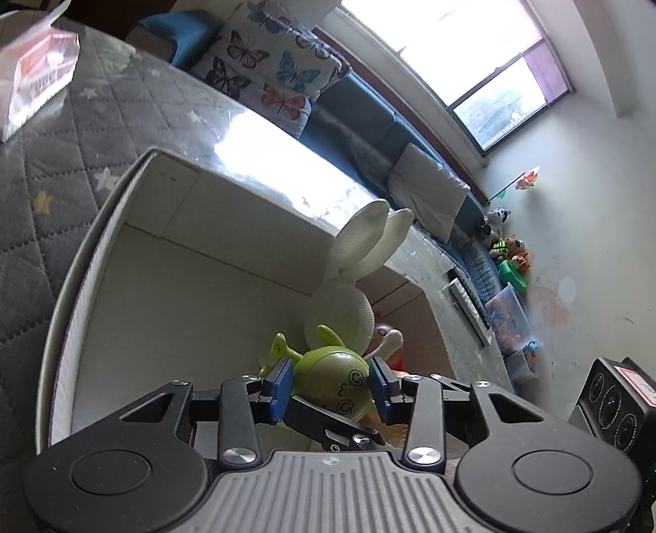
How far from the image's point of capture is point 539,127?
2317mm

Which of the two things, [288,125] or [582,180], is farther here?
[582,180]

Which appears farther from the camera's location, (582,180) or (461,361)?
(582,180)

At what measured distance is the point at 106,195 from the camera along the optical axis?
0.619 feet

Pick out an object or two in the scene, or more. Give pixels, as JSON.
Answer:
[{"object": "cardboard box", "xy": [96, 262]}]

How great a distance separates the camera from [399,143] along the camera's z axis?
1841 millimetres

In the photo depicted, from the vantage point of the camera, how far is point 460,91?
233.4cm

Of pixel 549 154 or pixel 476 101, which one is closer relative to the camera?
pixel 549 154

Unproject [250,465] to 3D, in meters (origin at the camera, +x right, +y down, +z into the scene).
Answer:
(-0.017, 0.043, 0.058)

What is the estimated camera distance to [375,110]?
167.9cm

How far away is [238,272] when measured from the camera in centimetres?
24.0

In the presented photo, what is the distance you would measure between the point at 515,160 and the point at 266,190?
9.551 ft

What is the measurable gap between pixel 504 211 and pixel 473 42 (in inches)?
59.42

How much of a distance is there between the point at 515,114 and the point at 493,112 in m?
0.26

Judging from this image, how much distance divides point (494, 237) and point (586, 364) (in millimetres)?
1205

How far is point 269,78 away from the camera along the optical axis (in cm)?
123.0

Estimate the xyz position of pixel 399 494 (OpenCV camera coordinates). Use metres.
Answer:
(0.014, 0.043, 0.048)

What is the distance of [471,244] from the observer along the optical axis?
2.26 meters
